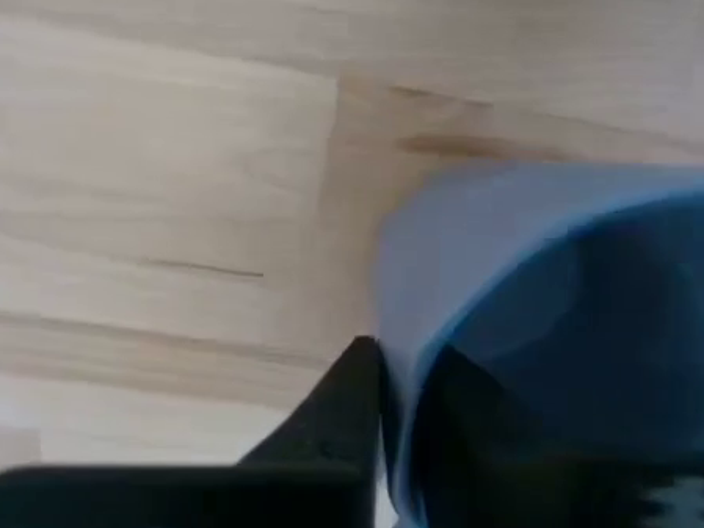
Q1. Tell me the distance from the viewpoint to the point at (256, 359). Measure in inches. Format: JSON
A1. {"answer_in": 6.8}

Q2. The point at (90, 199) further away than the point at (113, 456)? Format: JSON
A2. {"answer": false}

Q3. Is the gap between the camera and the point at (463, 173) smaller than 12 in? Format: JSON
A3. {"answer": true}

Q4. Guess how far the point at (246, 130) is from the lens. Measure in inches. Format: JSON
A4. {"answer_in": 5.9}

